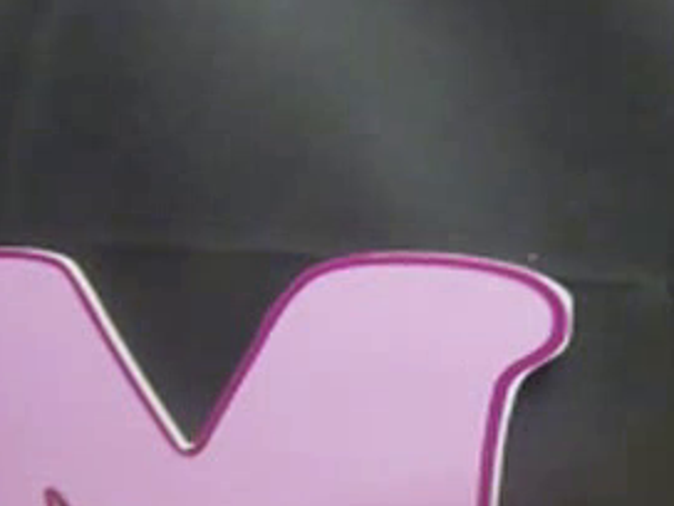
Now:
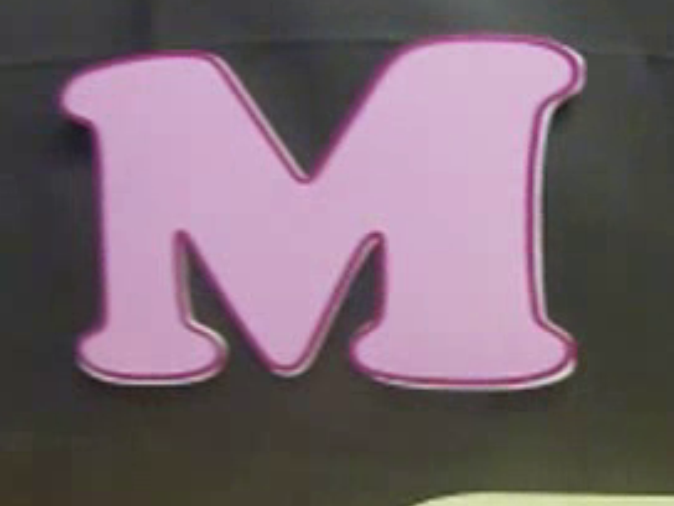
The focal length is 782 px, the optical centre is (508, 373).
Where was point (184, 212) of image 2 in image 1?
[53, 466]
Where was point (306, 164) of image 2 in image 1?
[187, 431]
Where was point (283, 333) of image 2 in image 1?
out of view
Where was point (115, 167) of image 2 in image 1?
out of view
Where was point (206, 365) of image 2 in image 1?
out of view
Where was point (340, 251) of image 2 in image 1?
out of view
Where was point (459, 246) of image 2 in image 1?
out of view
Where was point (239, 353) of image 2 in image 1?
out of view
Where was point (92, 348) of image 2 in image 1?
out of view
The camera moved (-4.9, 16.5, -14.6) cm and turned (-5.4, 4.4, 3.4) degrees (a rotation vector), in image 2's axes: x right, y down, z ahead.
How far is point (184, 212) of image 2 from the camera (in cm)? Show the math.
Same point in image 1: (53, 466)
Lens distortion: too large to triangulate
Depth ≈ 50.8 cm
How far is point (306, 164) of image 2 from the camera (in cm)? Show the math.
Same point in image 1: (187, 431)
Lens distortion: too large to triangulate
Depth ≈ 50.0 cm
